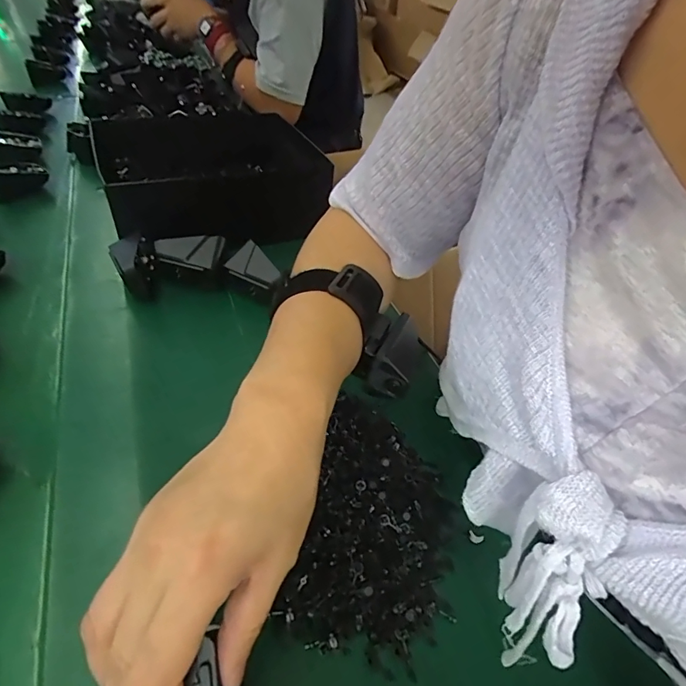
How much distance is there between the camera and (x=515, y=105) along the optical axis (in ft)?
0.660

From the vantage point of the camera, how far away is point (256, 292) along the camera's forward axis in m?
0.414

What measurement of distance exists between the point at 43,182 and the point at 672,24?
63.0 cm

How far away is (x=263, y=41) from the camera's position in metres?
0.750

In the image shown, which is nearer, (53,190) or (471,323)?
(471,323)

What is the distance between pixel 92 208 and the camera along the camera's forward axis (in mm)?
522

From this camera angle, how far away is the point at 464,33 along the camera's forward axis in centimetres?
21.5

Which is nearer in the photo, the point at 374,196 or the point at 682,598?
the point at 682,598

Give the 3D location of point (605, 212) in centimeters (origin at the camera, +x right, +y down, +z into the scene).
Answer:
(9.5, -4.7, 15.9)

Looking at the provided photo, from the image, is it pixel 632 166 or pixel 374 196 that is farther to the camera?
pixel 374 196

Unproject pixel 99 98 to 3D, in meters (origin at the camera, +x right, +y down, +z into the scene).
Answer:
(-0.396, -0.397, 0.719)

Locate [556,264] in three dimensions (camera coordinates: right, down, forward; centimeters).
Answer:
(8.2, -3.0, 17.0)

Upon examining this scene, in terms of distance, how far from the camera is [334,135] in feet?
3.131

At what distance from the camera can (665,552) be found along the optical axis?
0.143m

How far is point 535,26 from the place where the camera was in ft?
0.597

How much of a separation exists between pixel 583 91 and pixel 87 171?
62.4 centimetres

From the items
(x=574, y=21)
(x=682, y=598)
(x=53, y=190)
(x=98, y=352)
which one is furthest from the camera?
(x=53, y=190)

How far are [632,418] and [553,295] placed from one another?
0.052 meters

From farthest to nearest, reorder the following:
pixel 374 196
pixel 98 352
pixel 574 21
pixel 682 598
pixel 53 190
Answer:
pixel 53 190 → pixel 98 352 → pixel 374 196 → pixel 574 21 → pixel 682 598

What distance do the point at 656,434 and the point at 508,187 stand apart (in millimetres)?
112

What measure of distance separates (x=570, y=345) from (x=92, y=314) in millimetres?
380

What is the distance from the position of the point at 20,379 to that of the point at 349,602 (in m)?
0.309

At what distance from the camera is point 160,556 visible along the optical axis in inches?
6.68
